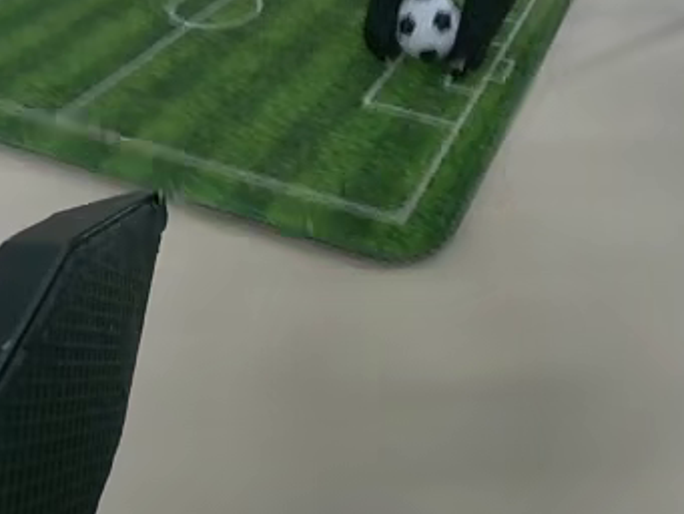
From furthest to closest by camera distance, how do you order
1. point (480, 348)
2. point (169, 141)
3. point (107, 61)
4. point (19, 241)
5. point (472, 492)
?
1. point (107, 61)
2. point (169, 141)
3. point (480, 348)
4. point (472, 492)
5. point (19, 241)

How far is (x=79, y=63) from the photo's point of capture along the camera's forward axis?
245 millimetres

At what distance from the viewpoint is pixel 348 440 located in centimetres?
14.3

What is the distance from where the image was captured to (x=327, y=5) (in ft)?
0.921

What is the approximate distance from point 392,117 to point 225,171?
5.2cm

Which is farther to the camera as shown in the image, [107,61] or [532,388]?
[107,61]

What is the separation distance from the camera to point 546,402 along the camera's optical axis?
15.0 cm

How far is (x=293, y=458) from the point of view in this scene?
14.0 centimetres

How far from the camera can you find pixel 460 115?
0.740ft

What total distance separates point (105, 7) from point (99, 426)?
0.229 meters

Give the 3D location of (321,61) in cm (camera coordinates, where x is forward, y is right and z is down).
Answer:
(24.9, -0.6, -6.3)

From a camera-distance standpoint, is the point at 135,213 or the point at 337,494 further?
the point at 337,494

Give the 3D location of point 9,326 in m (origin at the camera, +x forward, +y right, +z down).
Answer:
(0.067, -0.027, 0.006)

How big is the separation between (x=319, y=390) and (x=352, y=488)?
0.022 metres

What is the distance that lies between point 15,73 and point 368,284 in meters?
0.138

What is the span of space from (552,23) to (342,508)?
8.03 inches

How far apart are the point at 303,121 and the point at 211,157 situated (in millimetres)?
30

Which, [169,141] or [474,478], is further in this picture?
[169,141]

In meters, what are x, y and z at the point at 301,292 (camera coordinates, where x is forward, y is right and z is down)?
(0.174, -0.009, 0.007)

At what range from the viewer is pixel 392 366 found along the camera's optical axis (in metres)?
0.157

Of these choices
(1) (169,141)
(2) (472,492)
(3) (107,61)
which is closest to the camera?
(2) (472,492)

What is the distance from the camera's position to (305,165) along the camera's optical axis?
0.676ft

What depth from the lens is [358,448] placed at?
0.142 meters
